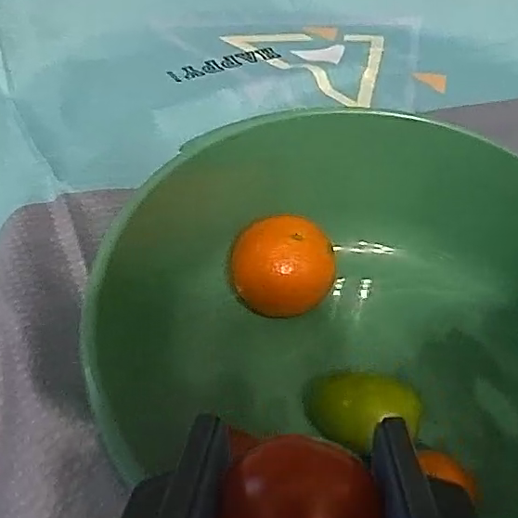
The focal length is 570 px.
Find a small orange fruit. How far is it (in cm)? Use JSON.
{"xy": [282, 264], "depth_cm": 23.9}
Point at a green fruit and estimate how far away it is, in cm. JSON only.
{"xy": [349, 402], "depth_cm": 20.9}
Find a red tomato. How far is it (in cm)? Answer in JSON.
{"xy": [297, 506], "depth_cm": 9.5}
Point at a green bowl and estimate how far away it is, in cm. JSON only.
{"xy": [478, 276], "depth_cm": 26.8}
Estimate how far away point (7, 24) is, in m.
0.339
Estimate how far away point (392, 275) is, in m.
0.274
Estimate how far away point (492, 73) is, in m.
0.456
